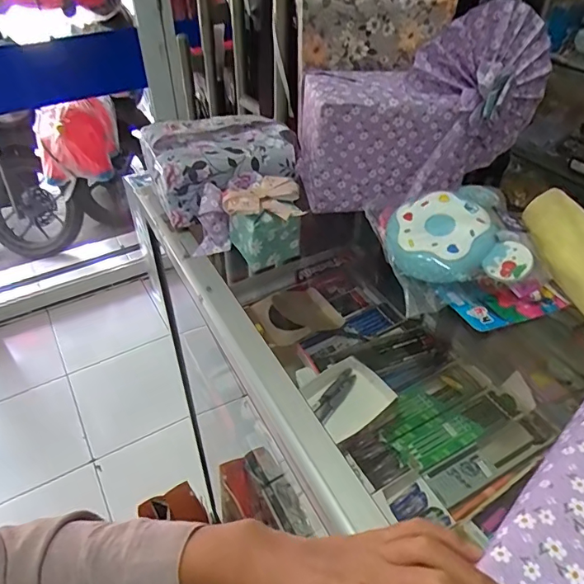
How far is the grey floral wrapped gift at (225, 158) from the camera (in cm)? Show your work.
Edge pixels: (145, 165), (295, 165)
Real span ~ 17.2 cm
Apparent span = 295 - 145 = 150 px
Focal length ~ 480 px
Distance = focal length * real span / apparent span = 480 * 17.2 / 150 = 55.0 cm
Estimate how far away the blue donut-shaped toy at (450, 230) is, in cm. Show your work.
Edge pixels: (386, 252), (529, 248)
Real span ~ 14.5 cm
Apparent span = sqrt((529 - 386)**2 + (252 - 248)**2) = 143 px
Distance = focal length * real span / apparent span = 480 * 14.5 / 143 = 48.7 cm
